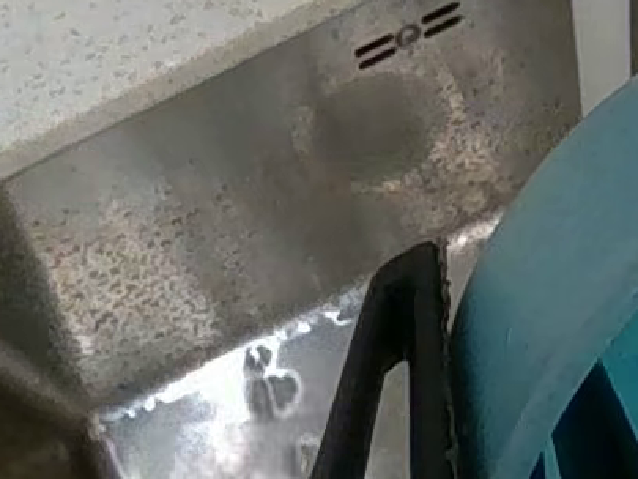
closer to viewer the surface at (153,453) vs the surface at (89,193): The surface at (89,193)
the surface at (522,0) distance from viewpoint: 0.468m
Euclidean distance the surface at (158,175) to the surface at (153,453): 0.189m
closer to camera (the surface at (260,355) vs the surface at (123,54)): The surface at (123,54)
estimated 3D distance, the surface at (89,193) to the surface at (260,355): 0.176m
viewer distance to the surface at (177,221): 0.491m
spatial distance the surface at (522,0) to the surface at (177,221): 0.187m
depth at the surface at (158,175): 0.462m
